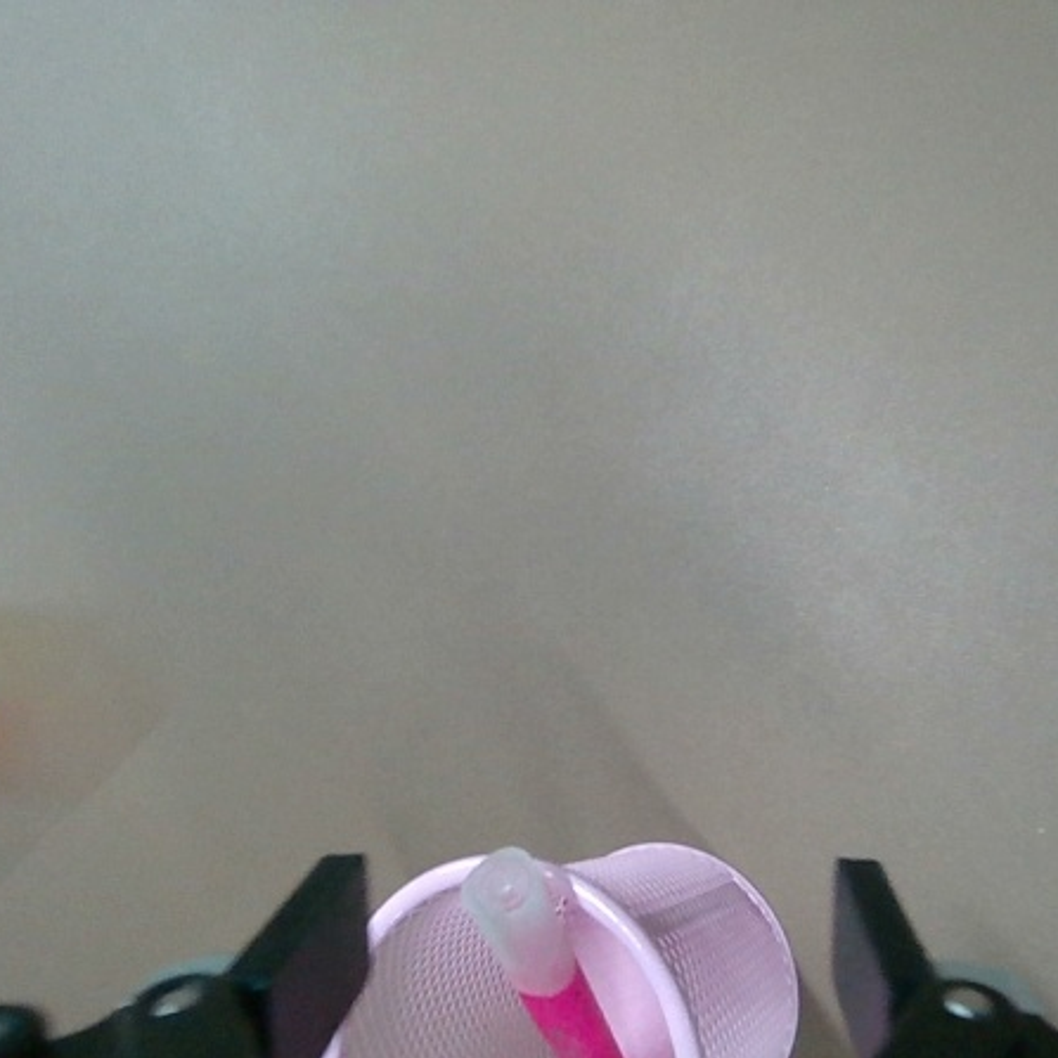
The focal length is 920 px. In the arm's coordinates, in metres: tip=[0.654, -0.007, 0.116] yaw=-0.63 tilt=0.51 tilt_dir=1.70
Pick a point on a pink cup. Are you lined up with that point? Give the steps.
Pink cup: at (725, 945)
Going straight down, the gripper lands at: (675, 909)
Gap right in the image: about 0.002 m
Gap up in the image: about -0.011 m
Image right, in the arm's axes = (cos(yaw), sin(yaw)) = (cos(-0.63), sin(-0.63)) = (0.808, -0.589)
Image up, in the arm's axes = (-sin(yaw), cos(yaw)) = (0.589, 0.808)
Move = gap right * image right + gap up * image up = 0.002 * (0.808, -0.589) + (-0.011) * (0.589, 0.808) = (-0.005, -0.010) m
Goal = tip + move = (0.654, -0.007) + (-0.005, -0.010) = (0.649, -0.017) m
Length of the move = sqrt((-0.005)^2 + (-0.010)^2) = 0.011 m
Lined up (within 0.02 m)? 0.011 < 0.02, so yes
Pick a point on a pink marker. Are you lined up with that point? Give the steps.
Pink marker: at (562, 1004)
Going straight down, the gripper lands at: (675, 909)
Gap right in the image: about -0.027 m
Gap up in the image: about -0.021 m
Image right, in the arm's axes = (cos(yaw), sin(yaw)) = (cos(-0.63), sin(-0.63)) = (0.808, -0.589)
Image up, in the arm's axes = (-sin(yaw), cos(yaw)) = (0.589, 0.808)
Move = gap right * image right + gap up * image up = -0.027 * (0.808, -0.589) + (-0.021) * (0.589, 0.808) = (-0.034, -0.001) m
Goal = tip + move = (0.654, -0.007) + (-0.034, -0.001) = (0.620, -0.008) m
Length of the move = sqrt((-0.034)^2 + (-0.001)^2) = 0.034 m
Lined up (within 0.02 m)? 0.034 >= 0.02, so no
